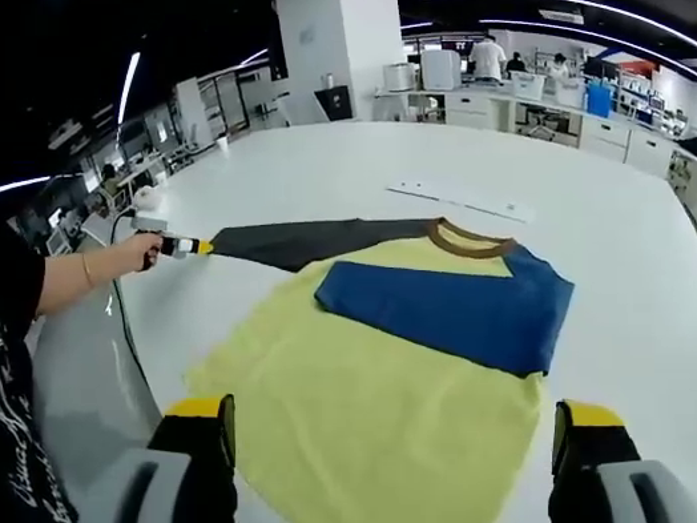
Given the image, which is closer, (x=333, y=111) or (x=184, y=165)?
(x=333, y=111)

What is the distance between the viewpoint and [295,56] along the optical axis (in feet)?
8.324

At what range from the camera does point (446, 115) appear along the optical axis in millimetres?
2046

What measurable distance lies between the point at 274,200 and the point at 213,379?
18.26 inches

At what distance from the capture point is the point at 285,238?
0.493m

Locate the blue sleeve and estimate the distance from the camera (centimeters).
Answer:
(451, 309), 29.6 centimeters

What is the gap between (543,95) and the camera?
5.190 feet

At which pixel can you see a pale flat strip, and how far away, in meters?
(464,202), 0.477 meters

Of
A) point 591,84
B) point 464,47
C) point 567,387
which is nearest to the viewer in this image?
point 567,387

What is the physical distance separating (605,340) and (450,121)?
2334 millimetres

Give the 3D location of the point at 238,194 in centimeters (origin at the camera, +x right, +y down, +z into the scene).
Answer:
(-32.4, -19.2, 75.9)

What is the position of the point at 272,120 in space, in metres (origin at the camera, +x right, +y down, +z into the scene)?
(-1.742, -3.023, 5.378)

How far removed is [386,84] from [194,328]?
2.699 meters

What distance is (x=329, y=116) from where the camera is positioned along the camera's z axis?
2436 mm

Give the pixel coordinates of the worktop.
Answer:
(644,262)

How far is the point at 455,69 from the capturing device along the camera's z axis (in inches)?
73.73

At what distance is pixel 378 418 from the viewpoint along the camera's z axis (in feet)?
0.730

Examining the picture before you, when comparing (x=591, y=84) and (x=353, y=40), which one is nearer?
(x=591, y=84)

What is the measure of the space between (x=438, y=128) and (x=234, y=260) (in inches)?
33.99

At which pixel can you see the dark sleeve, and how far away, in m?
(305,241), 0.470 m

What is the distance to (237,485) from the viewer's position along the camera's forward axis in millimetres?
187

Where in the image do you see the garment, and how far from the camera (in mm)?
(378, 421), 220 mm
